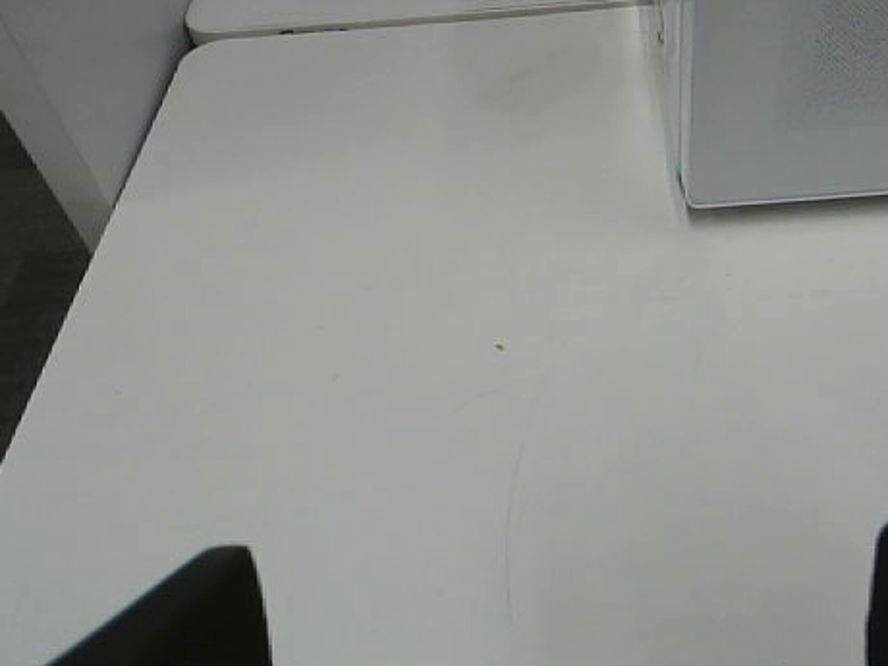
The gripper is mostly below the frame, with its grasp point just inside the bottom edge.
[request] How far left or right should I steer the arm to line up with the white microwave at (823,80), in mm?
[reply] 130 mm right to line up with the white microwave at (823,80).
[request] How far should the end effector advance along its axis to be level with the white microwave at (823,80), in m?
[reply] 0.385 m from the fingertips.
